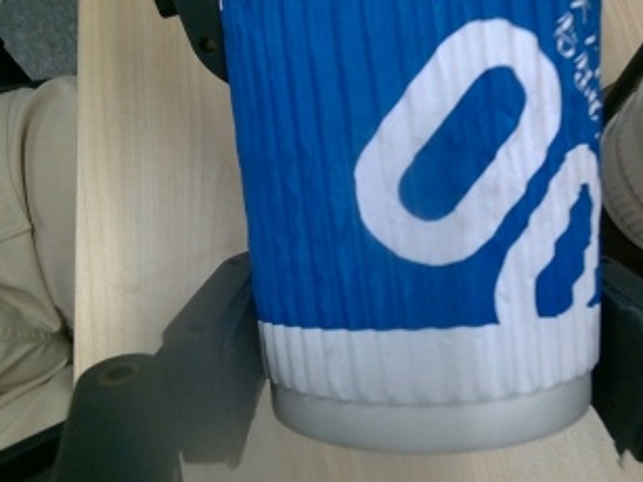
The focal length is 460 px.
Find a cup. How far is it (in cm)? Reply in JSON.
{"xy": [417, 105], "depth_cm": 5.8}
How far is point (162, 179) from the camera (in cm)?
20.7
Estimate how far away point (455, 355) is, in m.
0.062
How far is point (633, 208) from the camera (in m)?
0.162
